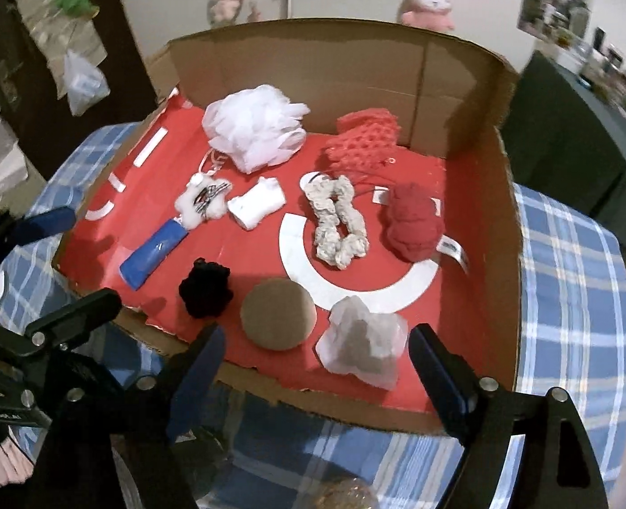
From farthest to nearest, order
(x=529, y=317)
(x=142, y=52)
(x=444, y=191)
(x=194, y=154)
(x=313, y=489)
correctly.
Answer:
1. (x=142, y=52)
2. (x=194, y=154)
3. (x=444, y=191)
4. (x=529, y=317)
5. (x=313, y=489)

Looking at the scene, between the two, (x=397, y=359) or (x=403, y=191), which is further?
(x=403, y=191)

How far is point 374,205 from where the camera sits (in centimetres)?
24.4

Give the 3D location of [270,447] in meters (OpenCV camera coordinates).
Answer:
(-0.029, 0.132, 0.155)

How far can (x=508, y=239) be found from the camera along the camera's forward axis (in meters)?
0.143

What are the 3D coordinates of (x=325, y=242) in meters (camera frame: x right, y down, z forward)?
(0.009, -0.008, 0.201)

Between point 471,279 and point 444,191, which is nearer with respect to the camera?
point 471,279

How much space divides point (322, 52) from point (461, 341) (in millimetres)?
269

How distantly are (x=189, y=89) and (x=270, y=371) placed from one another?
0.327m

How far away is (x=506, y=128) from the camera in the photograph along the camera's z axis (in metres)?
0.843

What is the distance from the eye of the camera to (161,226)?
232 mm

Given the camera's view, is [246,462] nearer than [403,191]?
Yes

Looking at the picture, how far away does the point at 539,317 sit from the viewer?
17.8 cm

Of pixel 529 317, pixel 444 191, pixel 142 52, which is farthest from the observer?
pixel 142 52

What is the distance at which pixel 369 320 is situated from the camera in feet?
0.575

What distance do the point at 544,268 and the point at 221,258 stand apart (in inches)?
12.03

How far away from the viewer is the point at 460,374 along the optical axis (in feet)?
0.237

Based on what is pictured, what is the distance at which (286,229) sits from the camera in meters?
0.233

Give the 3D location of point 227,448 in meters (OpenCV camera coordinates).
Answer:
(-0.061, 0.138, 0.155)

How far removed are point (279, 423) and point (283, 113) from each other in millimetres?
260

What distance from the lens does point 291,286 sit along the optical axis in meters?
0.201

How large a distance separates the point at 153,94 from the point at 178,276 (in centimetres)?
162.3

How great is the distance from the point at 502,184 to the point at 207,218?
0.820 ft
